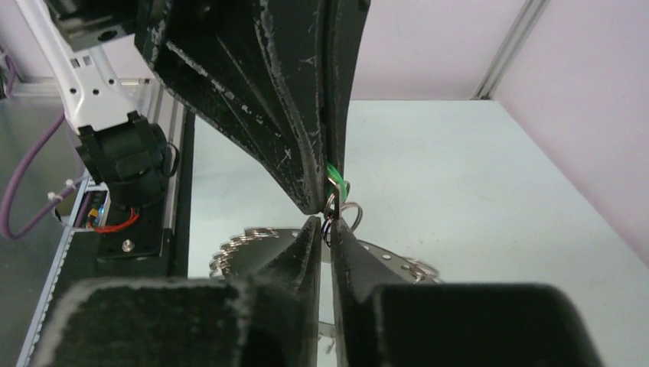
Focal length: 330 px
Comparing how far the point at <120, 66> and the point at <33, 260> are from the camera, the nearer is the point at <33, 260>.
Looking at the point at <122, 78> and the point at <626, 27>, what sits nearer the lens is the point at <626, 27>.
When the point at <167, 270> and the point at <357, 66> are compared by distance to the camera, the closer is the point at <167, 270>.
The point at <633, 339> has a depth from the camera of 43.9cm.
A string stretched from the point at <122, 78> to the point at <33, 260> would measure 40.5cm.
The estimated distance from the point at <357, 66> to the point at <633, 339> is 65.8cm.
